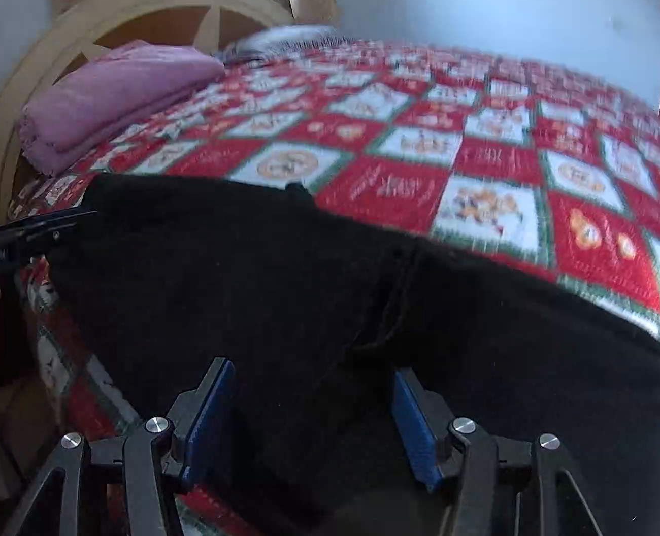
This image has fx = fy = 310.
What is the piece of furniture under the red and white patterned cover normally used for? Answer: Sleeping or resting
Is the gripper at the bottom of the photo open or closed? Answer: Open
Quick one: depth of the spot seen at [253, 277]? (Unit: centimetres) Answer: 16.2 centimetres
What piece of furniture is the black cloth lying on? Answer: A bed
